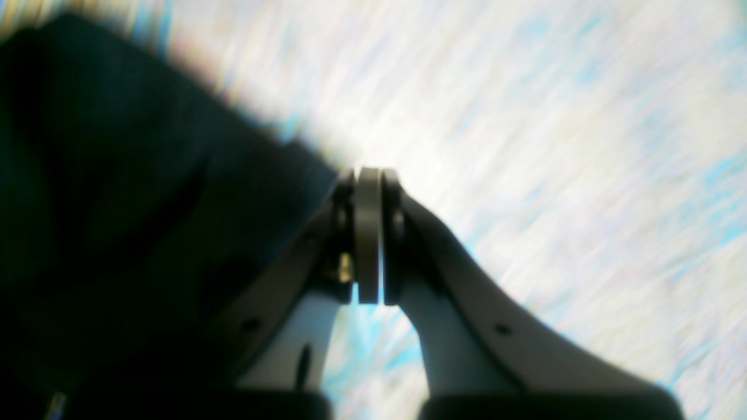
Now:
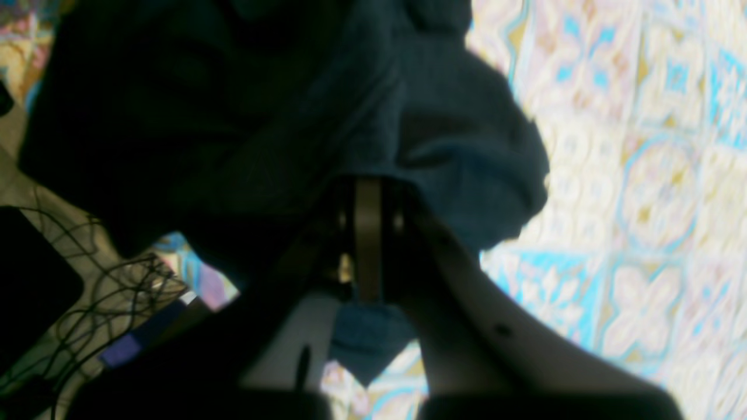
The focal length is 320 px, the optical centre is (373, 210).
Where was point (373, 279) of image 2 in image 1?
on the gripper
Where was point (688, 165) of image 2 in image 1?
[503, 123]
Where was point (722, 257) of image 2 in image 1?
[573, 197]
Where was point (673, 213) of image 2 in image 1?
[505, 172]
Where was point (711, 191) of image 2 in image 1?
[537, 140]
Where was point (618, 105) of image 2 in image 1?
[406, 90]
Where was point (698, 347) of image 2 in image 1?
[583, 289]
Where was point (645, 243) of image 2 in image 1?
[485, 210]
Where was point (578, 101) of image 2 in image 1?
[361, 98]
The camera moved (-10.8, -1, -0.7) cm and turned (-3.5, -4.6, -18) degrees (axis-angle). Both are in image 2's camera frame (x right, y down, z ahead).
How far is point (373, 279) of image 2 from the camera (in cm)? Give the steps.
Same point in image 1: it moves with the camera, so can't triangulate
Depth by eye ≈ 9.5 cm
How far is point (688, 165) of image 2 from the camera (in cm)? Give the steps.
Same point in image 1: (503, 123)
Lens distortion: small
With the camera's turn undone = (503, 123) rotated by (3.5, 4.6, 18) degrees = (561, 149)
Shift in x = 561 - 688 = -127 px
Pixels from centre = 561 - 373 = 188 px
Depth = (focal length × move right - pixels from centre × move ahead) / shift = (320 × (-10.8) - 188 × (-0.7)) / (-127) = (-3456 - (-131.6)) / (-127) = -3324.4 / (-127) = 26.2 cm
